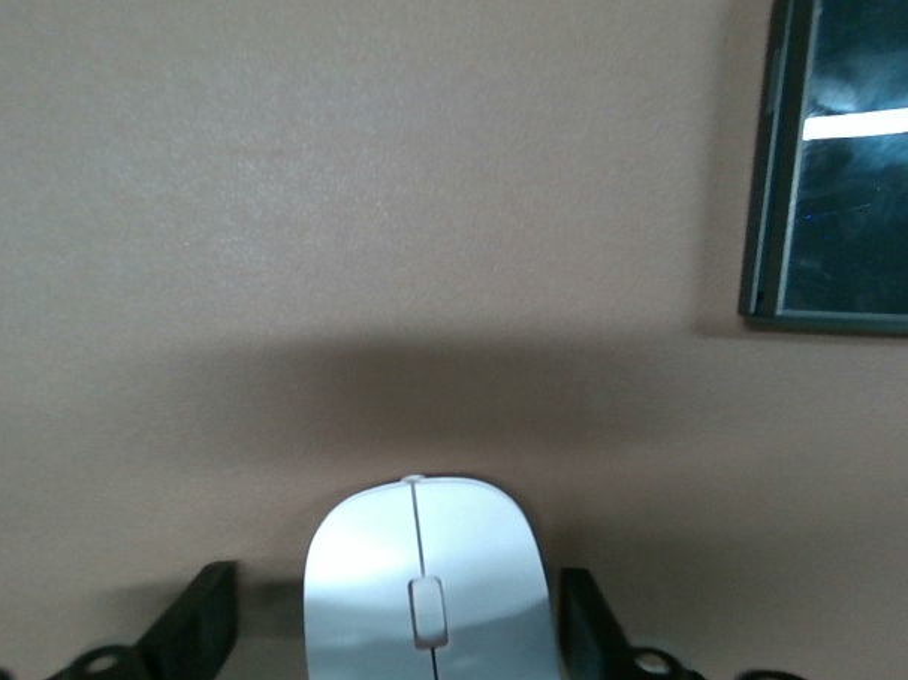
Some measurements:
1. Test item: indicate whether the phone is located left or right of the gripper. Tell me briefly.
It's right for the phone.
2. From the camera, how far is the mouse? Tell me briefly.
It's roughly 13.5 centimeters from the lens.
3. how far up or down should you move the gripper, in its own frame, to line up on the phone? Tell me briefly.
Should be 9.2 centimeters up.
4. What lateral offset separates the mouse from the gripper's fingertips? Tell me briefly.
For the mouse: 0.9 centimeters to the right.
